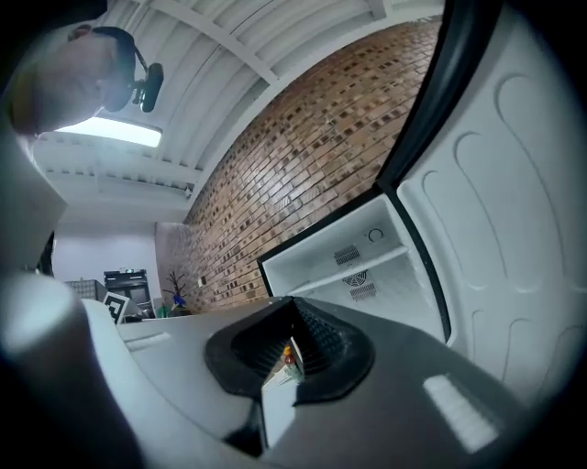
1. Which one's nearer, the point at 203,143 or the fridge at 348,262?
fridge at 348,262
2. Depth of the point at 326,221 from the viewer? I need it in cm.
30.2
3. distance from camera to the point at 343,104? I need it in cm.
60.9
4. What is the distance between the camera and the point at 240,289? I need it in cm.
101.5
